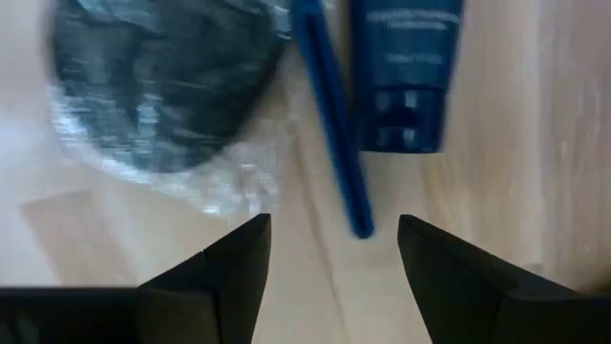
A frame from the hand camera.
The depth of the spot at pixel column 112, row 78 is 11.1 cm.
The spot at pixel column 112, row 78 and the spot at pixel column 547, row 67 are 15.6 cm apart.
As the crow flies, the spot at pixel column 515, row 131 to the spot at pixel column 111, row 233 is 17.6 cm.
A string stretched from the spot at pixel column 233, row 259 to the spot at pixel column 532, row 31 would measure 12.1 cm.
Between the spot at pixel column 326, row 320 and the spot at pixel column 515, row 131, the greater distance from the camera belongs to the spot at pixel column 326, row 320.
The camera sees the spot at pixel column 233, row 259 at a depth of 7.0 cm.
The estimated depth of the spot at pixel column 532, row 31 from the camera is 10.5 cm.
